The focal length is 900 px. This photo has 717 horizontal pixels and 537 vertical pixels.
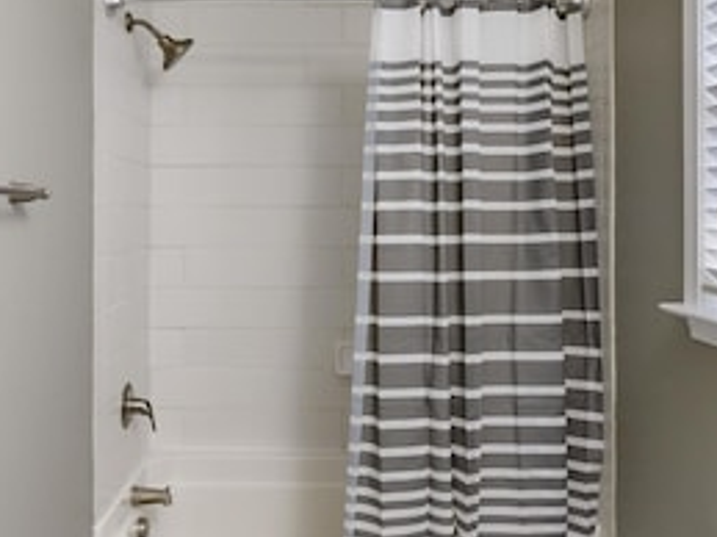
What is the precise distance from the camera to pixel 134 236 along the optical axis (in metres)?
3.00

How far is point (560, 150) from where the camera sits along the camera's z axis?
2.54m

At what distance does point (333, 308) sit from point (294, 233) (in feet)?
1.02

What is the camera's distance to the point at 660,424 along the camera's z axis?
7.24 ft

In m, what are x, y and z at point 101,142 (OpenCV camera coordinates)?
(-0.73, -0.36, 2.48)

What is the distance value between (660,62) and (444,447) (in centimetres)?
116

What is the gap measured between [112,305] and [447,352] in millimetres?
992

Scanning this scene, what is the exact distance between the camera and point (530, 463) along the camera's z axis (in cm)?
254

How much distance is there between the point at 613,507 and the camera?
255 cm

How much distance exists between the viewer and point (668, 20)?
208cm

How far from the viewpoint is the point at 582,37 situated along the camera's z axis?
2.60m

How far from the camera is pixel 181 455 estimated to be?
3308mm

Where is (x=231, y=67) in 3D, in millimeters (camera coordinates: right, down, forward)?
(-474, -746, 3262)

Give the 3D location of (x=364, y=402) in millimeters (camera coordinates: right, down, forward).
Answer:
(11, 370, 2543)

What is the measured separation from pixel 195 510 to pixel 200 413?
339mm

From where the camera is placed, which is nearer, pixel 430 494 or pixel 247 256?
pixel 430 494

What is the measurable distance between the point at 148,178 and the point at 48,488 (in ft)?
4.68

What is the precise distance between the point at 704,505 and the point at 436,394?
2.50 feet

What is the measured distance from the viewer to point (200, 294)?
3.31m

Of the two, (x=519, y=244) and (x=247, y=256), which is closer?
(x=519, y=244)

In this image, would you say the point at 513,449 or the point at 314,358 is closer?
the point at 513,449
